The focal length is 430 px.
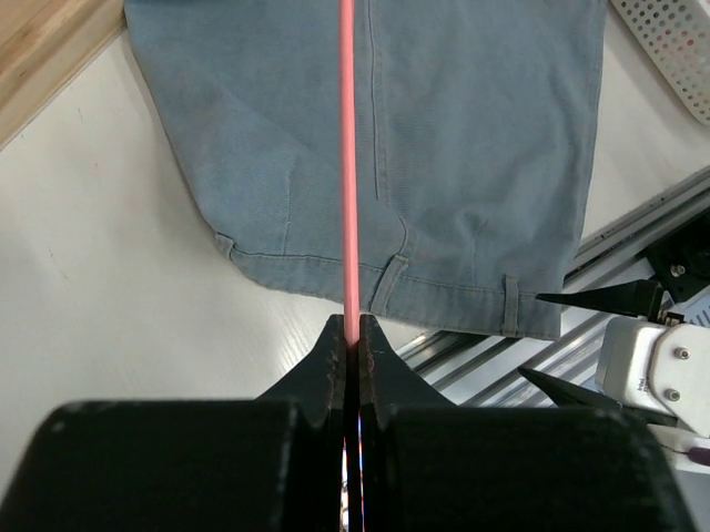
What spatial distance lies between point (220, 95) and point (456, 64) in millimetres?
237

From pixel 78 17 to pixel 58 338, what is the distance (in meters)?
0.24

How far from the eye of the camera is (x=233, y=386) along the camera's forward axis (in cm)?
34.4

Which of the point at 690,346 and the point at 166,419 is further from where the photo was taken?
the point at 690,346

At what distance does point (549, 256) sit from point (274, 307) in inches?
10.74

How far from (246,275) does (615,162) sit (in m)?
0.42

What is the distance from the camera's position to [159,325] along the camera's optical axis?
337 mm

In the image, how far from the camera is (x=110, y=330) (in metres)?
0.33

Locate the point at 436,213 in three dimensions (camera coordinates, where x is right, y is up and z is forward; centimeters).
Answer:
(7.6, 5.2, 40.4)

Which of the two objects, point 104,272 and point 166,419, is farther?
point 104,272

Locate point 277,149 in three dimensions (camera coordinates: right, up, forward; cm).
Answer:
(-6.6, 10.1, 36.3)

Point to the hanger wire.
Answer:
(346, 166)

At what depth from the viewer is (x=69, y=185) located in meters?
0.34

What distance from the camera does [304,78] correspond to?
1.282 feet

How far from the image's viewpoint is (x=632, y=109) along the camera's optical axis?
1.613 ft

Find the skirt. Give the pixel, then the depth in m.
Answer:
(477, 145), 0.427 m

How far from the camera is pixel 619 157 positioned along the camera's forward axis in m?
0.48

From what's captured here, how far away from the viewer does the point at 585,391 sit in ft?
1.02

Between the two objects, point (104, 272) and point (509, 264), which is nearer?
point (104, 272)
